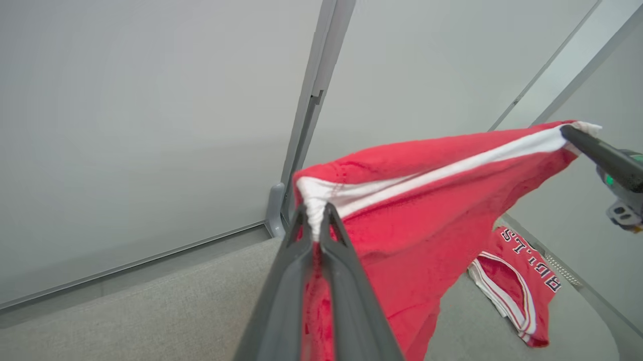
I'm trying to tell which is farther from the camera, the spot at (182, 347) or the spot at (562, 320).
spot at (562, 320)
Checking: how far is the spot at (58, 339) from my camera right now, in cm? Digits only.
24.2
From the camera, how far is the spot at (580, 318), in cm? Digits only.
48.0
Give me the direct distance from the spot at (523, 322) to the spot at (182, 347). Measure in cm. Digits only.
51.3
